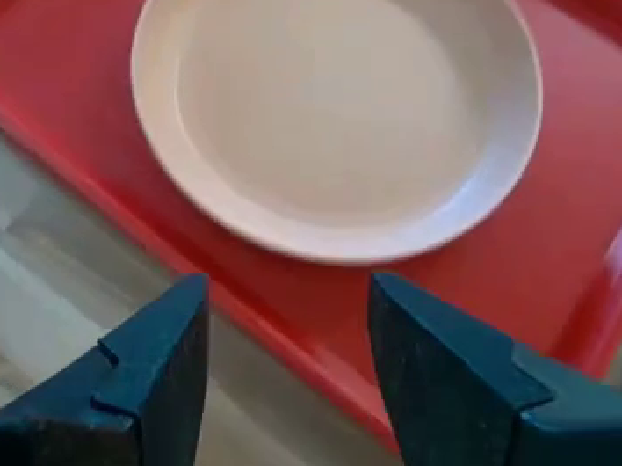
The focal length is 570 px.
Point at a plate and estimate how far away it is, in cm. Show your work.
Location: (336, 97)
Edges: (132, 81), (542, 81)
Span in the image = 542 - 132 = 410 px
Physical span: about 25.3 cm
Distance from the camera = focal length * physical span / span in the image = 570 * 25.3 / 410 = 35.2 cm
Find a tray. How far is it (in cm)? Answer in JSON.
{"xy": [39, 27], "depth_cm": 39.1}
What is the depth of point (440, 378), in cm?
7.6
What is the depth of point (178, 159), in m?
0.340
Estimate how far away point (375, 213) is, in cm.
34.6
